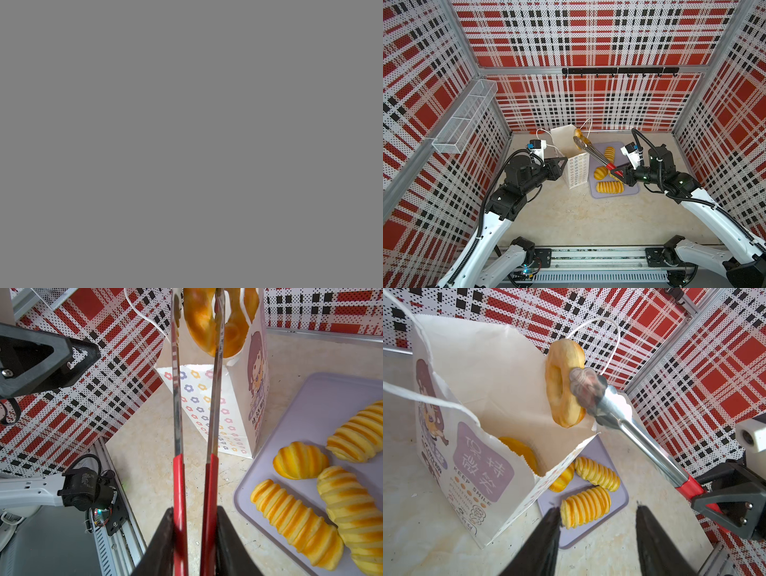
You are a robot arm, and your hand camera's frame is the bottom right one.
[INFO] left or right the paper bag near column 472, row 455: Left.
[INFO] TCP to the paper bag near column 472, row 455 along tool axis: 9.2 cm.
